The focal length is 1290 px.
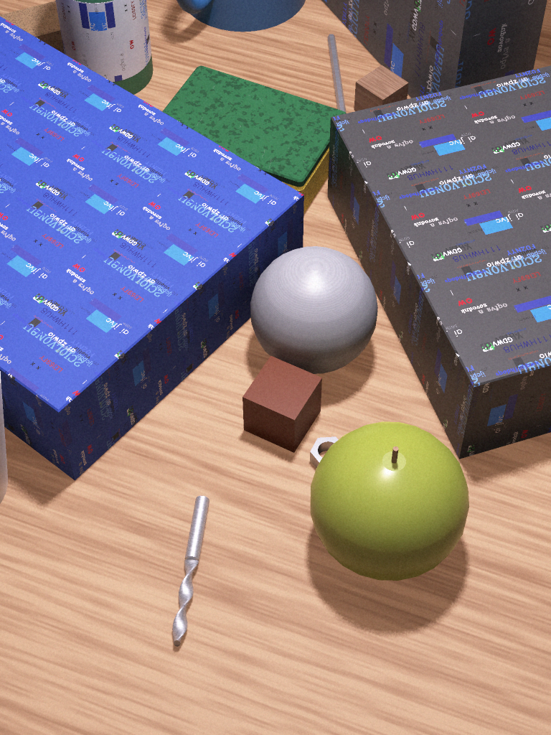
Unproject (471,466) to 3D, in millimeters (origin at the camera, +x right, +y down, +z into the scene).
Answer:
(100, 51, 659)

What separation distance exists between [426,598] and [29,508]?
201 mm

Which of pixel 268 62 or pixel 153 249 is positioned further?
pixel 268 62

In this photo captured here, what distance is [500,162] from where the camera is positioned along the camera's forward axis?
0.699m

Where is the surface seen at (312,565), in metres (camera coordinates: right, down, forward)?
(0.018, 0.096, 0.625)

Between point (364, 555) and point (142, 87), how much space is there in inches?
15.14

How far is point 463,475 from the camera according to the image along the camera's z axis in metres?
0.597

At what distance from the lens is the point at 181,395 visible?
2.250 feet

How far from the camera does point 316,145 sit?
2.476 ft

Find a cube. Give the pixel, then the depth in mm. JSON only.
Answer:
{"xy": [379, 89], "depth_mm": 796}

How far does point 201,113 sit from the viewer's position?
771 millimetres

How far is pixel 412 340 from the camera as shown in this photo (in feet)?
2.242

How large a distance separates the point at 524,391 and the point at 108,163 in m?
0.256

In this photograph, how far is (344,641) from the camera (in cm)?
60.1

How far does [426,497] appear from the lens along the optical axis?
22.60 inches

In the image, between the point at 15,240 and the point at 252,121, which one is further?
the point at 252,121

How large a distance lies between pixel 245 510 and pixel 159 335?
9.7cm

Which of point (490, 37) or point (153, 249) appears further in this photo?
point (490, 37)
